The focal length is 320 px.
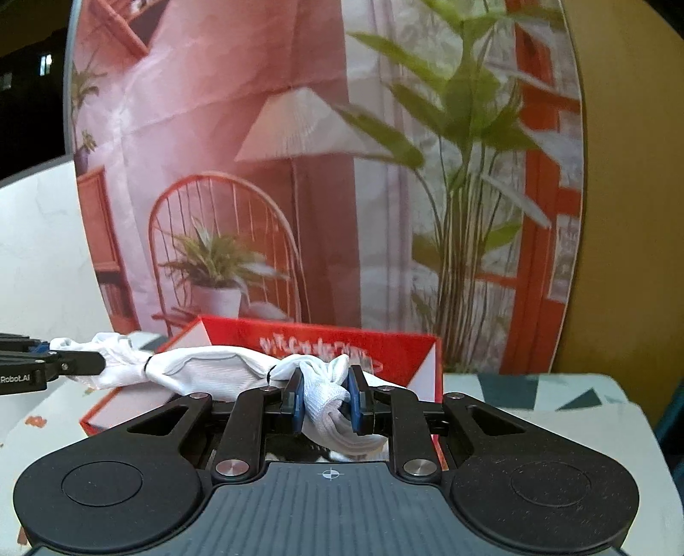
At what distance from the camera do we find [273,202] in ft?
1.869

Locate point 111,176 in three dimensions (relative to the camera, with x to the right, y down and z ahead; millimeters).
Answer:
(-581, -326, 664)

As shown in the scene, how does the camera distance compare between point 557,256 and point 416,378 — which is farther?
point 557,256

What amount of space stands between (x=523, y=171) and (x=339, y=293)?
40.3 cm

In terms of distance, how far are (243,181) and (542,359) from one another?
0.673m

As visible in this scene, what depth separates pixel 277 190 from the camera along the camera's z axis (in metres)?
0.556

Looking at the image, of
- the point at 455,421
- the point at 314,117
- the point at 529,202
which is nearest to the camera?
the point at 455,421

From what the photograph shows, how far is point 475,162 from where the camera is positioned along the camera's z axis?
432mm

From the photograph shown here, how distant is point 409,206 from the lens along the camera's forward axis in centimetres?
50.1

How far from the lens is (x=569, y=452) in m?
0.050

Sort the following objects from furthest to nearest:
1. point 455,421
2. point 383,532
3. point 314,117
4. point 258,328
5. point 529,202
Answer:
1. point 314,117
2. point 529,202
3. point 258,328
4. point 455,421
5. point 383,532

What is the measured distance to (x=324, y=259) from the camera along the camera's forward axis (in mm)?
592

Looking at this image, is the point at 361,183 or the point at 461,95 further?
the point at 361,183

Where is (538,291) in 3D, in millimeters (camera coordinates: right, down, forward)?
(367, -12, 474)

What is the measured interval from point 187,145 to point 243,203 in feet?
0.615

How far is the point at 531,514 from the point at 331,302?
1.950 feet

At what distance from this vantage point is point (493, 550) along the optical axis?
0.033 meters

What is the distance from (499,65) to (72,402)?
0.919m

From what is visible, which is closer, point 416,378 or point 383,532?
point 383,532

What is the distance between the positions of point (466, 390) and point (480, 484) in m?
0.436

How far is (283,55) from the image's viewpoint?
440 mm

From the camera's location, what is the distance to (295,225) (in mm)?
578

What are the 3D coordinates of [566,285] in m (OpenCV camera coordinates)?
(0.418, -0.024, 0.449)
